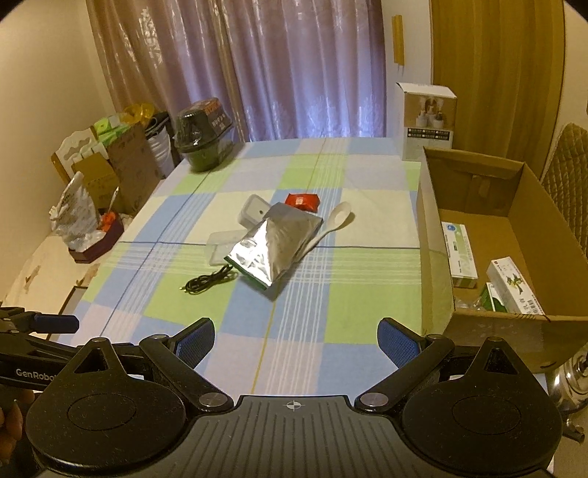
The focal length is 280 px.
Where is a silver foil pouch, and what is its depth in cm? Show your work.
Location: (264, 254)
Endpoints: (257, 224), (294, 258)
Apparent size = sqrt((294 - 257)^2 + (258 - 224)^2) = 50 px
Actual size ≈ 7.7 cm
Depth = focal length * actual size / apparent size = 280 * 7.7 / 50 = 43.1 cm
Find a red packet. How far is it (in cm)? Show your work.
Location: (309, 203)
Endpoints: (287, 197), (319, 204)
Apparent size = sqrt((319 - 287)^2 + (204 - 197)^2) = 33 px
Actual size ≈ 6.6 cm
Depth = focal length * actual size / apparent size = 280 * 6.6 / 33 = 56.0 cm
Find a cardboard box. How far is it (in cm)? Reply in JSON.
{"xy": [425, 108], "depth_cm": 51.7}
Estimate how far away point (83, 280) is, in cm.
90.7
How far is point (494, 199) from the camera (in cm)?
42.2
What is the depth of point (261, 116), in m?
1.53
